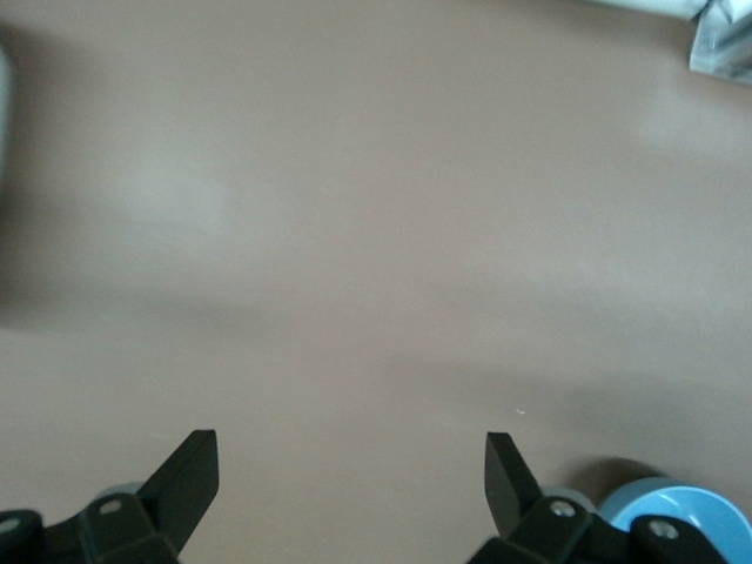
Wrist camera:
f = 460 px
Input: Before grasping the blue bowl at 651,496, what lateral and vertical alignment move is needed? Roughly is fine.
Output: 0.25 metres right and 0.14 metres down to line up with the blue bowl at 651,496.
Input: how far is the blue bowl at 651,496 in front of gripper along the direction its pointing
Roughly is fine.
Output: It's 0.22 metres.
